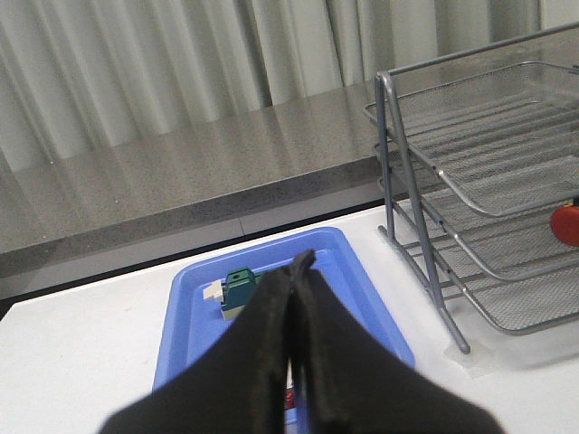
estimated depth of the green component at (240, 289) = 56 centimeters
the blue tray at (182, 316) range from camera = 58 centimeters
range to the rack at (434, 272) = 49 centimeters
Euclidean the blue tray at (182, 316)–the green component at (240, 289) = 9 centimeters
farthest of the point at (433, 175) and the point at (154, 32) = The point at (154, 32)
the point at (23, 112) range from camera = 120 centimeters
the point at (125, 237) observed depth = 74 centimeters
